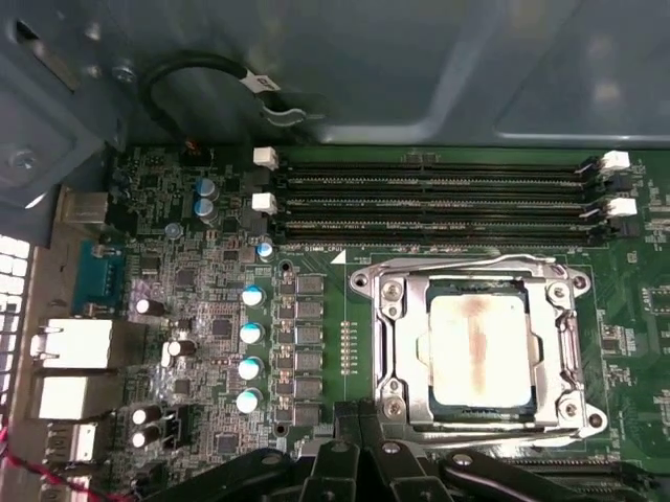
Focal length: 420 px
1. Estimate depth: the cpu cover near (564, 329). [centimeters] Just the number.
16.8
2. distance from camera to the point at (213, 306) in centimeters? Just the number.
17.5
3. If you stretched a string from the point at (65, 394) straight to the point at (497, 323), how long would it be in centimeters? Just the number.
16.1
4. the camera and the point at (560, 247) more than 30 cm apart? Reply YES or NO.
NO
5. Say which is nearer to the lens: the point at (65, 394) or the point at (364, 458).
point at (364, 458)
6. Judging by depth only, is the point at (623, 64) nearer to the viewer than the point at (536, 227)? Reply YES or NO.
YES
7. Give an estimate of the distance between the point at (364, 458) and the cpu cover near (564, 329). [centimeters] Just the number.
10.5
